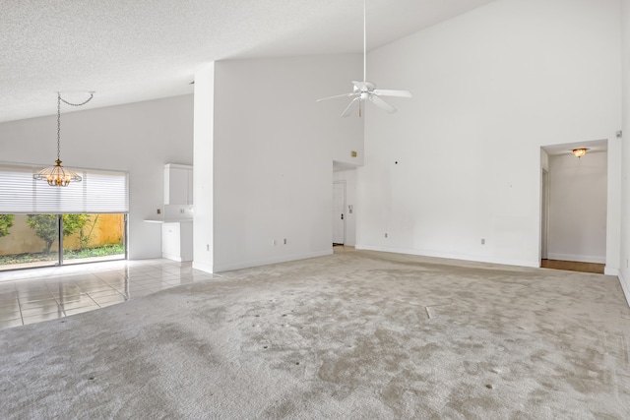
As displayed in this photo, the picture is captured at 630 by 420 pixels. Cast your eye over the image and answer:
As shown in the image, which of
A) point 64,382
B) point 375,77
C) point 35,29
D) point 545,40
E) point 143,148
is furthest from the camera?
point 375,77

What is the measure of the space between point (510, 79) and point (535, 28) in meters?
0.92

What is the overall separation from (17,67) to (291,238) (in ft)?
15.3

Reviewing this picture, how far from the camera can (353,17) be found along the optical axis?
17.8ft

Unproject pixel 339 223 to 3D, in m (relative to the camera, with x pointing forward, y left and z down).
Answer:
(9.77, -0.72, 0.41)

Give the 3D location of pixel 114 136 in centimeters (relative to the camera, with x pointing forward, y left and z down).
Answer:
(654, 402, -148)

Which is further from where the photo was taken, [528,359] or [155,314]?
[155,314]

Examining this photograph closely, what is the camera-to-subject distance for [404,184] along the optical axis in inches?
307

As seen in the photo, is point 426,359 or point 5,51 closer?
point 426,359

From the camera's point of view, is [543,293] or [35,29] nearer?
[35,29]

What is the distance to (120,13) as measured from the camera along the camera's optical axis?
282cm

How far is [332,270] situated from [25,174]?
5.46m

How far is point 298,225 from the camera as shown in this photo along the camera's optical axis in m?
6.77

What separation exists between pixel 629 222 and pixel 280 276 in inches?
179

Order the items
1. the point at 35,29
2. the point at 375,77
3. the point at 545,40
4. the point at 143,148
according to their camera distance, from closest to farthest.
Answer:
1. the point at 35,29
2. the point at 545,40
3. the point at 143,148
4. the point at 375,77

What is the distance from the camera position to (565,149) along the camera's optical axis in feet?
20.3

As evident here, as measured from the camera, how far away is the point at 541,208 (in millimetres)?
6387

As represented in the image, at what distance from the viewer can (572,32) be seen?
5.65m

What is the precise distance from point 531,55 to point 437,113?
190 cm

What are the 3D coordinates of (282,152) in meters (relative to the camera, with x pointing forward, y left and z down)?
(6.43, 0.65, -1.13)

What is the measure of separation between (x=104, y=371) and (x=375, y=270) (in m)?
4.32

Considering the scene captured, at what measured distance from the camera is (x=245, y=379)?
2.10m

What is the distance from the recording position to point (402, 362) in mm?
2328
